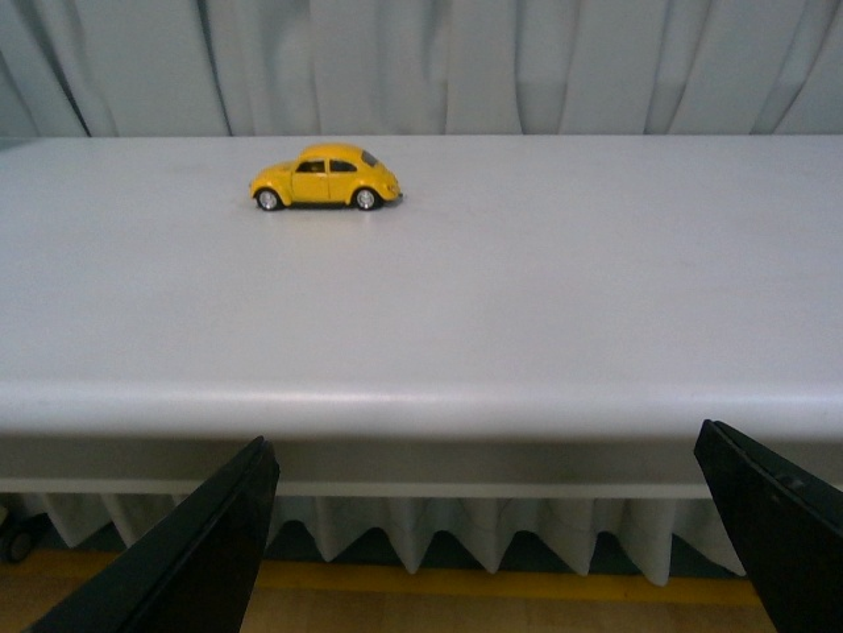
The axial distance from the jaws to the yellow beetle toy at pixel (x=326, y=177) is 13.5 inches.
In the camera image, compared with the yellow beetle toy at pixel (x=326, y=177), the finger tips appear lower.
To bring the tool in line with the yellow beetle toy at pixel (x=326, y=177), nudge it left.
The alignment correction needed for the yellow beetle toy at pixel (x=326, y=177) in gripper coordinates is 3.4 inches left and 1.5 inches down.
